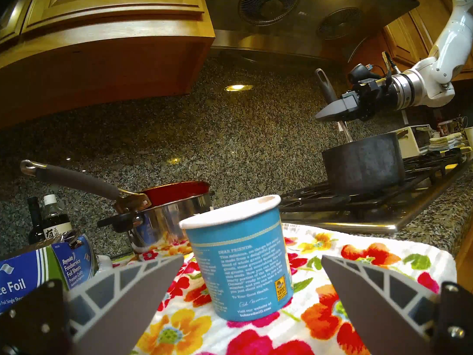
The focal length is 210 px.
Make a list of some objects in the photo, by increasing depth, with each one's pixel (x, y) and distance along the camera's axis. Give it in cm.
1. blue paper cup: [239, 249], 14.4 cm
2. stainless steel saucepan: [150, 218], 37.0 cm
3. black cooking pot: [372, 164], 37.6 cm
4. dark glass bottle: [56, 222], 42.1 cm

